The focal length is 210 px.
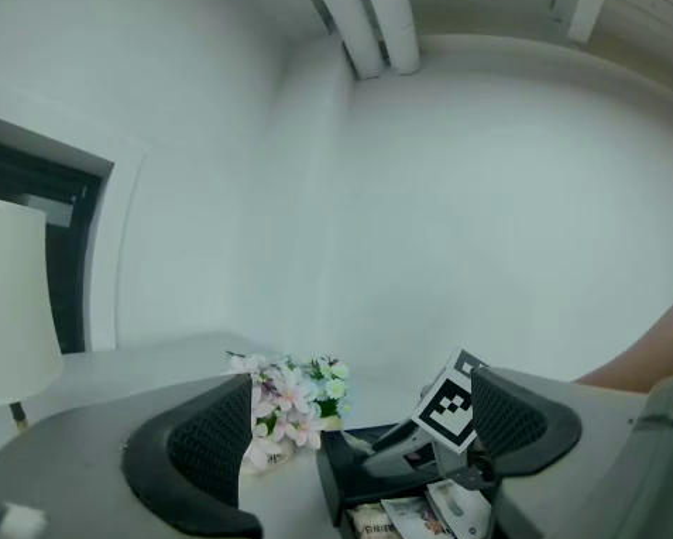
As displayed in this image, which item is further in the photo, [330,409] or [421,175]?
[421,175]

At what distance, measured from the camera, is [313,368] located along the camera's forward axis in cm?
42.3

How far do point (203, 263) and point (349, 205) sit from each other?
727 mm

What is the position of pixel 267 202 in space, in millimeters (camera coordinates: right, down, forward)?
(-328, -312, 957)

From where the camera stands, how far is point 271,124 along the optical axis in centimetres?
100.5

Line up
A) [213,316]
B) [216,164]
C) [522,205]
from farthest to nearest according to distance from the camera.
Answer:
[213,316] > [216,164] > [522,205]

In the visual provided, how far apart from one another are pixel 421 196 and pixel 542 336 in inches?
31.20

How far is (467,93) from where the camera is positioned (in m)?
0.767

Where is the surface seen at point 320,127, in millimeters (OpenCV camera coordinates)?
(-83, -656, 874)

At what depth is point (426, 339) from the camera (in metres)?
0.824

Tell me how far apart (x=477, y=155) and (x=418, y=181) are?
0.302 meters

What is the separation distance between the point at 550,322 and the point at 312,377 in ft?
3.022

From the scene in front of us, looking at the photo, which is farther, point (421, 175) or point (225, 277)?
point (225, 277)

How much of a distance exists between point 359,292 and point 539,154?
106.1cm

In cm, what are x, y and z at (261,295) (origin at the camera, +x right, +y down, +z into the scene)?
(-33.5, 11.7, 93.3)

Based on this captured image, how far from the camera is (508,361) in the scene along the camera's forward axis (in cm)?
66.8

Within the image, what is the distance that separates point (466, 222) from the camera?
2.550 feet

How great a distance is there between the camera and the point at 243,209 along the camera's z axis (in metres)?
1.023

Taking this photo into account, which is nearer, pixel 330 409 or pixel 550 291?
pixel 330 409

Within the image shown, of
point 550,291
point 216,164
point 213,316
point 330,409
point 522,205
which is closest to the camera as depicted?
point 330,409

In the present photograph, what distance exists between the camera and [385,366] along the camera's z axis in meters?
0.892

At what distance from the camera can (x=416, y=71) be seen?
882 mm

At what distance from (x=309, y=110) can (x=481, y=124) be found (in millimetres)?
842
